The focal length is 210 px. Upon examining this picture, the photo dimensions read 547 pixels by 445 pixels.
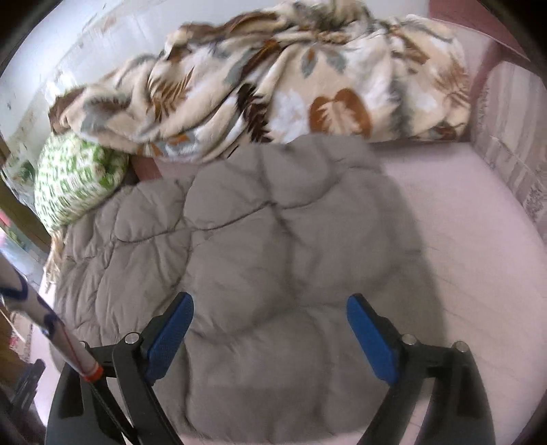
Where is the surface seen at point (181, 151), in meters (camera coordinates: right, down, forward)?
(-0.165, -0.157, 0.343)

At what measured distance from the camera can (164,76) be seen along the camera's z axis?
0.298 m

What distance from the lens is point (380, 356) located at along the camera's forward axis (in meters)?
0.068

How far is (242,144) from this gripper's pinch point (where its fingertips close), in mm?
313

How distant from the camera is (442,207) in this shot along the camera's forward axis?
0.259 meters

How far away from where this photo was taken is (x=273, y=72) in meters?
0.286

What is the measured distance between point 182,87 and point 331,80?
287 millimetres

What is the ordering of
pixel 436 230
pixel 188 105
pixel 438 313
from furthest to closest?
1. pixel 188 105
2. pixel 436 230
3. pixel 438 313

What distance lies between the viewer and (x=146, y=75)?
0.298 meters

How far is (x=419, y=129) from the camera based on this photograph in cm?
28.3

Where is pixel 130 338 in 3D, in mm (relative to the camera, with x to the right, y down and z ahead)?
(-60, 43, 67)

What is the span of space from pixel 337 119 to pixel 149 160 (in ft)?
1.282

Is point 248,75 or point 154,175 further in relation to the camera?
point 154,175

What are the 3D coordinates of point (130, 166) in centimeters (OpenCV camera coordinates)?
(-33.5, -16.8, 40.0)

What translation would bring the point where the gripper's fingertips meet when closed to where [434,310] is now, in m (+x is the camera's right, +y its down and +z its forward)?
(0.198, 0.054, 0.057)

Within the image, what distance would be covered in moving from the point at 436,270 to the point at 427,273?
1.8cm

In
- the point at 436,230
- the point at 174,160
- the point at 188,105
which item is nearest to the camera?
the point at 436,230

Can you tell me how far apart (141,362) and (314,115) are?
383 millimetres

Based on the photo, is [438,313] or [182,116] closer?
[438,313]

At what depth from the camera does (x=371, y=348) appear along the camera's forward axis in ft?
0.252

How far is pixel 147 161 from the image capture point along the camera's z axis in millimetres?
387

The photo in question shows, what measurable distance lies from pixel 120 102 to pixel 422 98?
62.2cm

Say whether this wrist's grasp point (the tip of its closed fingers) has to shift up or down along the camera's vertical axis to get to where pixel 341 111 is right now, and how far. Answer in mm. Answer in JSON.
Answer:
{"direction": "up", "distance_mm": 250}

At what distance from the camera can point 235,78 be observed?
28.8 centimetres

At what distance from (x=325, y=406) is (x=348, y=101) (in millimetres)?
426

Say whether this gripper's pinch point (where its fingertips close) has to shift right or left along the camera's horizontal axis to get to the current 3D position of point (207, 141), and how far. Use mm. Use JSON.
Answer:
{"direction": "left", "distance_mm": 113}
